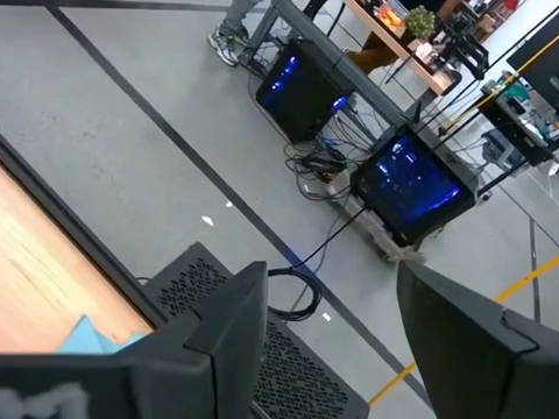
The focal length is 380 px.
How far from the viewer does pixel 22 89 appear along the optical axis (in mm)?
1674

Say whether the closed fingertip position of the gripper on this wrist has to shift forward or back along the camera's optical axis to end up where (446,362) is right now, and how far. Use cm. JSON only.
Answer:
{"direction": "back", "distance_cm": 3.3}

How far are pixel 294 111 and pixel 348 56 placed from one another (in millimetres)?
561

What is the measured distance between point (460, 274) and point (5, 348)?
2.76 meters

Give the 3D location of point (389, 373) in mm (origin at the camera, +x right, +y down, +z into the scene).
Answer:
(552, 821, 1857)

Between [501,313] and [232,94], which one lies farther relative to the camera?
[232,94]

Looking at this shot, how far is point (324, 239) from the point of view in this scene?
7.191 feet

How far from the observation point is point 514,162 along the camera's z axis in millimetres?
2911

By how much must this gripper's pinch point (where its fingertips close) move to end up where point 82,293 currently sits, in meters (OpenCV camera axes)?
(-0.247, 0.080, 0.341)

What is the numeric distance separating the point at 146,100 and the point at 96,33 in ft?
1.73

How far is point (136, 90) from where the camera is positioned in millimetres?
2069

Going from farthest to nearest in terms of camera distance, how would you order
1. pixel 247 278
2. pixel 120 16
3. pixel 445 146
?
pixel 120 16, pixel 445 146, pixel 247 278

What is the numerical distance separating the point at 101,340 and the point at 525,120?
3.01 m

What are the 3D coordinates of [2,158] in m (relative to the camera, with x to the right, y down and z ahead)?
(-0.346, -0.063, 0.481)

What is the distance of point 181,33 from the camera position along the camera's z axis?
8.750 ft

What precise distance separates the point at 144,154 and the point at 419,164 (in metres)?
1.51

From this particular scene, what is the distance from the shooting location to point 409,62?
6.637ft

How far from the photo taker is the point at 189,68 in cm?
247.6

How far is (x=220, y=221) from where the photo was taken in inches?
72.15

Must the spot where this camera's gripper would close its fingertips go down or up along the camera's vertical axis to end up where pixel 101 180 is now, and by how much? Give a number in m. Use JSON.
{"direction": "up", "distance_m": 0.139}

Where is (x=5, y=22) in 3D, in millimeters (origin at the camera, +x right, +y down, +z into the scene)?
(-1310, -893, 1840)

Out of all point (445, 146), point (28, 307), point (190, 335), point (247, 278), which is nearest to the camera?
point (190, 335)

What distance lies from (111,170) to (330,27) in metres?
2.36

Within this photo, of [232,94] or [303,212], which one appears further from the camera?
[232,94]

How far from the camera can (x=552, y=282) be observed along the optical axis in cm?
358.1

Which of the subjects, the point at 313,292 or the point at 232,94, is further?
the point at 232,94

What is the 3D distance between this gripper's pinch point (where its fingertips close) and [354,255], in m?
2.22
